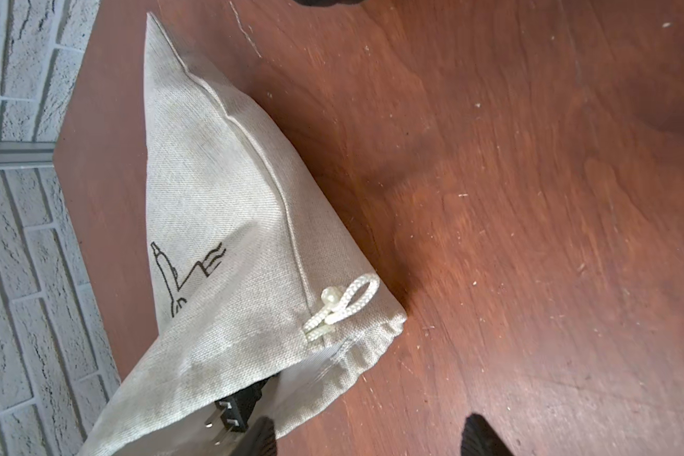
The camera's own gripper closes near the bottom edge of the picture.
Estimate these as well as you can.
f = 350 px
The pale knotted drawstring located at (338, 309) sits 7.8 cm from the gripper's fingertips.
In camera coordinates, the bag located at (250, 244) has a depth of 19.7 cm.
Laterally, the bag located at (250, 244) lies away from the gripper tips by 7.0 cm to the left.
